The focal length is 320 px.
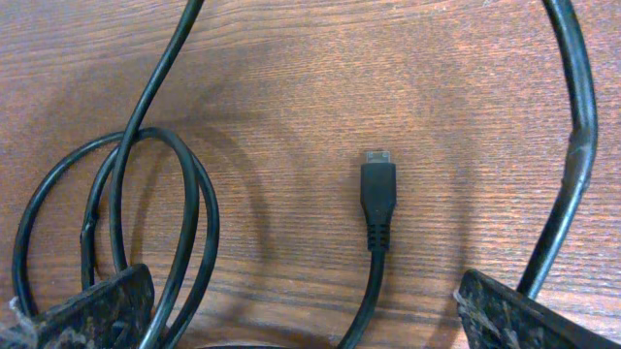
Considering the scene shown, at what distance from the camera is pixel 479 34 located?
0.156 metres

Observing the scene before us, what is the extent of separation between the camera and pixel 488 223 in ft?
0.428

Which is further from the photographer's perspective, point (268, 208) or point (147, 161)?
point (147, 161)

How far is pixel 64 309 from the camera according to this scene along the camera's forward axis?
6.5 cm

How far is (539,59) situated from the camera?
144 mm

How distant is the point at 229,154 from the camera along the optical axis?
0.173 metres

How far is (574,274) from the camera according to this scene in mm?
118

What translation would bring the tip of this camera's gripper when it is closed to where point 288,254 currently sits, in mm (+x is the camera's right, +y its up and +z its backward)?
(-9, -3, -54)

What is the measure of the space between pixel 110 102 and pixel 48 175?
0.197 ft

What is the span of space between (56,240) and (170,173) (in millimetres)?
83

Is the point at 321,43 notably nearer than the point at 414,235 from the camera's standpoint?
No

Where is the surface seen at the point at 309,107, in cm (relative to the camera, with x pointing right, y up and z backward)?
(0.1, 3.5, -16.9)

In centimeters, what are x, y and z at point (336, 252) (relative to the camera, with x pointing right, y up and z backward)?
(1.3, -3.6, -14.3)

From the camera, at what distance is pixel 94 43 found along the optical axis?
0.763 feet

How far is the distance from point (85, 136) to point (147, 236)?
0.296 feet

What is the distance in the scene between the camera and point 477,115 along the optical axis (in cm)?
14.4

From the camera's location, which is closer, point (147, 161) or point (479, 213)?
point (479, 213)

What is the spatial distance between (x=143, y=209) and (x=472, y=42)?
19.6 centimetres

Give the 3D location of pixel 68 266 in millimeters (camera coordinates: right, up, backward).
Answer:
(-138, -54, -180)

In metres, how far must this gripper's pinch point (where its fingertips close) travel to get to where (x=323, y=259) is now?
0.050

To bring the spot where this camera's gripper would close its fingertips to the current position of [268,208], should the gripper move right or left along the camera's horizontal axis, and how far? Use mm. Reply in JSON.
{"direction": "left", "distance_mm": 20}

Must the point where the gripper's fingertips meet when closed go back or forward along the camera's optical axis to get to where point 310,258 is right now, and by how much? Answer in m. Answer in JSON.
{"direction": "forward", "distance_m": 0.050}

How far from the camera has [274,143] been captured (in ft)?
0.550

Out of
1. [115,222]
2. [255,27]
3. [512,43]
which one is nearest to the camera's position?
[512,43]

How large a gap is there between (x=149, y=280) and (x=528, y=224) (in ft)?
0.461

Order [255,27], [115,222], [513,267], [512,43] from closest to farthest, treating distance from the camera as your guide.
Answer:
1. [513,267]
2. [512,43]
3. [115,222]
4. [255,27]

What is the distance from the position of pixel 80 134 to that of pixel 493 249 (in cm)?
24.8
